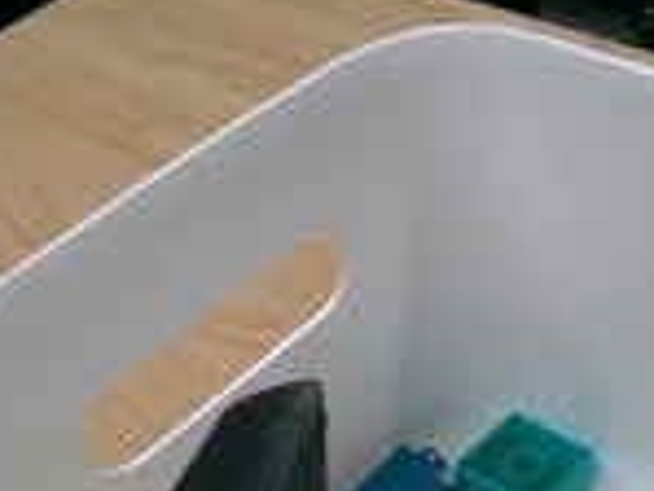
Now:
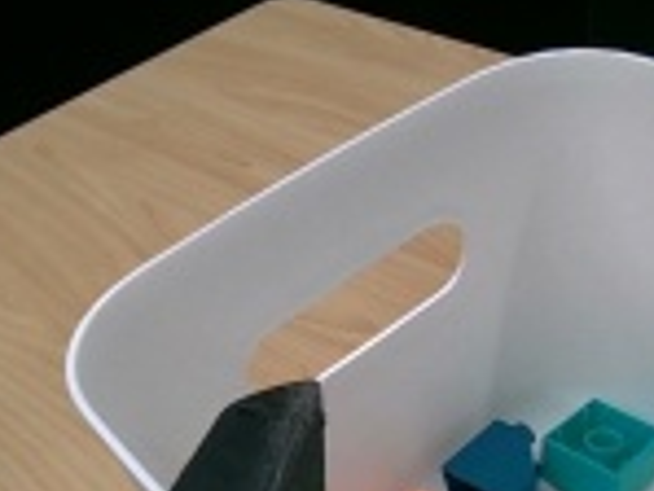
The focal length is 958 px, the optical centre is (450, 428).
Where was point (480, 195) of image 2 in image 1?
[356, 201]
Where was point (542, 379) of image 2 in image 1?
[451, 397]
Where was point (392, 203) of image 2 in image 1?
[243, 226]
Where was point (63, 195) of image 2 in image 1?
out of view
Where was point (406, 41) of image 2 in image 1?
out of view
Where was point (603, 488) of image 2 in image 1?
out of view
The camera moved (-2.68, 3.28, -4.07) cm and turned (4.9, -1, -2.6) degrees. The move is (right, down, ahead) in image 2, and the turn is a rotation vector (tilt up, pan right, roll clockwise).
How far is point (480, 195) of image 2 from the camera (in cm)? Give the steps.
Same point in image 1: (356, 201)
Lens distortion: small
With the camera's turn undone = (356, 201) rotated by (-4.9, 1, 2.6) degrees = (383, 283)
Disparity in x = 383 - 480 = -97 px
Pixels from centre = 383 - 450 = -67 px
Depth = (focal length × move right - pixels from centre × move ahead) / disparity = (958 × (-2.68) - (-67) × (-4.07)) / (-97) = (-2567.44 - 272.69) / (-97) = -2840.13 / (-97) = 29.3 cm
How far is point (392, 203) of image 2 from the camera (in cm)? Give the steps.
Same point in image 1: (243, 226)
Lens distortion: small
With the camera's turn undone = (243, 226) rotated by (-4.9, 1, 2.6) degrees = (271, 302)
Disparity in x = 271 - 392 = -121 px
Pixels from centre = 271 - 450 = -179 px
Depth = (focal length × move right - pixels from centre × move ahead) / disparity = (958 × (-2.68) - (-179) × (-4.07)) / (-121) = (-2567.44 - 728.53) / (-121) = -3295.97 / (-121) = 27.2 cm
